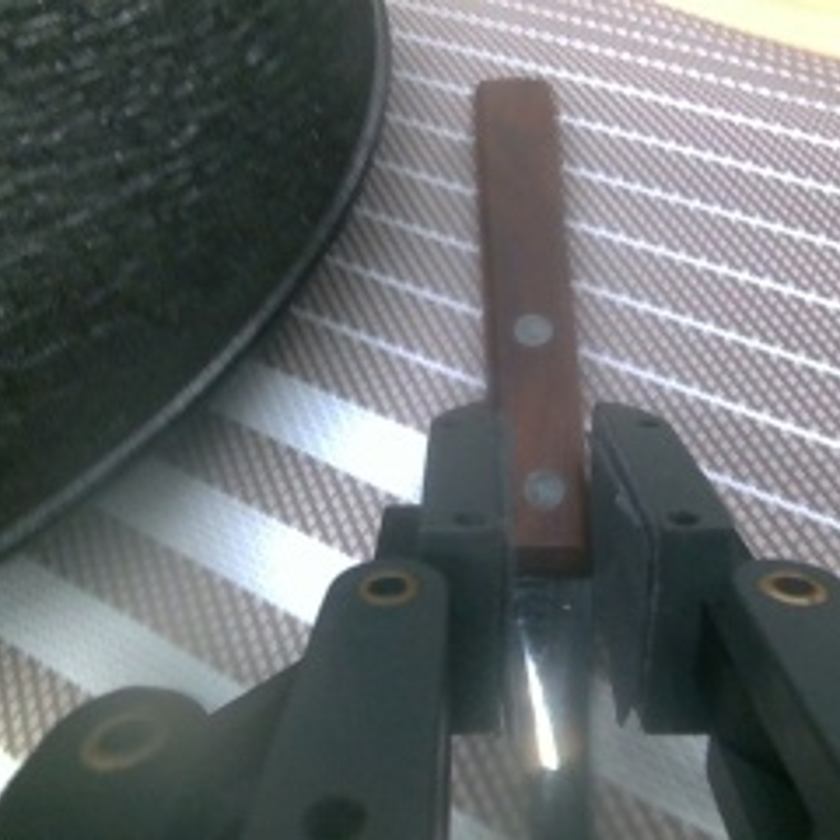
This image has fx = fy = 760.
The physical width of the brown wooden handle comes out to 12 millimeters.
